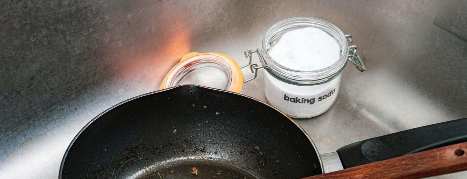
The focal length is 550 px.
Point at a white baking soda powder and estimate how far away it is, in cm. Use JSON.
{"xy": [303, 59], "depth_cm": 58.4}
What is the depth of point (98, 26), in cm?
61.4
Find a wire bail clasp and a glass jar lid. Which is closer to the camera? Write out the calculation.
Wire bail clasp: pixel (355, 56), depth ≈ 59.7 cm
Glass jar lid: pixel (205, 71), depth ≈ 69.8 cm
Depths: 59.7 < 69.8
Closer to the camera: wire bail clasp
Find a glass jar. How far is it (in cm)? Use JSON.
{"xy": [302, 82], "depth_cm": 57.4}
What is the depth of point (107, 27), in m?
0.621
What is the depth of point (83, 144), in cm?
53.7
